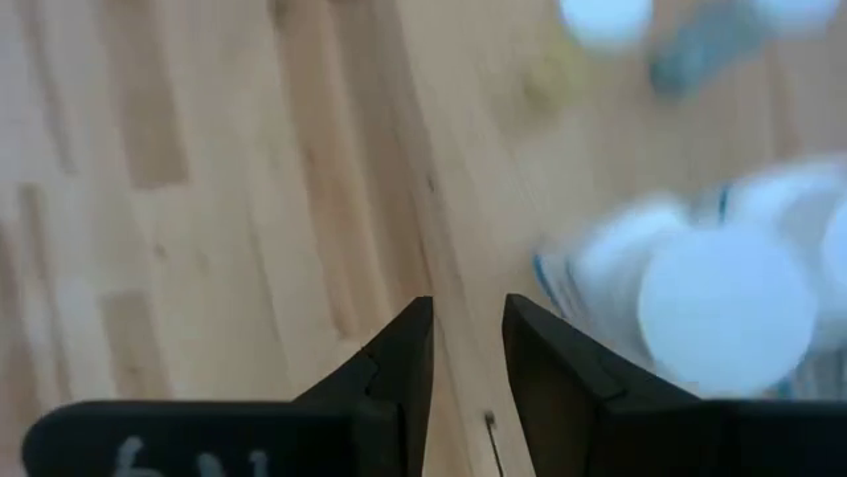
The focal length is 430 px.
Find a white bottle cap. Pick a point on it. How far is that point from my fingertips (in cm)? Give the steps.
Where the fingertips would meet: at (469, 314), depth ≈ 10.9 cm
White bottle cap: at (606, 24), depth ≈ 16.9 cm
Ahead = object depth - fingertip depth = 16.9 - 10.9 = 6.0 cm
Right of the fingertips ≈ 6.1 cm
Down from the fingertips ≈ -10.5 cm
Total distance = √(ahead² + right² + down²) = √(6.0² + 6.1² + (-10.5)²) = 13.5 cm
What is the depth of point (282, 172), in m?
0.323
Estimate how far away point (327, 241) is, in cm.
32.1
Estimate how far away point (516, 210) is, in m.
0.169
